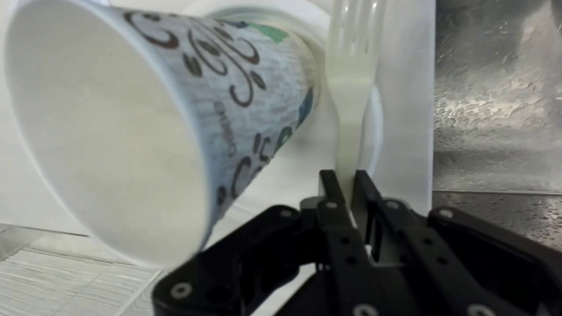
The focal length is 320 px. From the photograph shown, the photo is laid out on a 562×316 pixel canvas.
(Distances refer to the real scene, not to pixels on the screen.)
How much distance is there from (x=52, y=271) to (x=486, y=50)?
0.475 meters

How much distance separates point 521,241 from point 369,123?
9.1 cm

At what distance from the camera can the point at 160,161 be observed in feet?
0.394

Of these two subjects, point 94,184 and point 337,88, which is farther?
point 337,88

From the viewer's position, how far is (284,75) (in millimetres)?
131

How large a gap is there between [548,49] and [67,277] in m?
0.491

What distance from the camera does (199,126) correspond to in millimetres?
76

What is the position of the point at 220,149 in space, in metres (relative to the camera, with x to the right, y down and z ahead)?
(-0.016, -0.003, 0.084)

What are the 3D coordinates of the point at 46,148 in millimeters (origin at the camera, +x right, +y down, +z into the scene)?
(-82, -4, 111)

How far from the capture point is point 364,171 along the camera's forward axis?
0.535 ft

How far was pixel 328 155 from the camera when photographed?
19.7 cm

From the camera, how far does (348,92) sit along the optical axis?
163mm

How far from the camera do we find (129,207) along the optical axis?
121mm

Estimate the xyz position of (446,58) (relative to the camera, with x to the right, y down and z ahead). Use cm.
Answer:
(15.7, -9.6, 30.9)

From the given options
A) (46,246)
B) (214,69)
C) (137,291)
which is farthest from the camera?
(46,246)

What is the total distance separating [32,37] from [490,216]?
39.5 cm

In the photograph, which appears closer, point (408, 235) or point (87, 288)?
point (408, 235)

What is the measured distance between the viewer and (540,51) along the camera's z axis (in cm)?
28.4

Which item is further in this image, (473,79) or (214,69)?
(473,79)

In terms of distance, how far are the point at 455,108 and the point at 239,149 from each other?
299 mm

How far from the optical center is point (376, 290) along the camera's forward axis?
0.075 m

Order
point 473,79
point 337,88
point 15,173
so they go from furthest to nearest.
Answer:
1. point 15,173
2. point 473,79
3. point 337,88

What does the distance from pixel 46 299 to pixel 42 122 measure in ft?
0.877
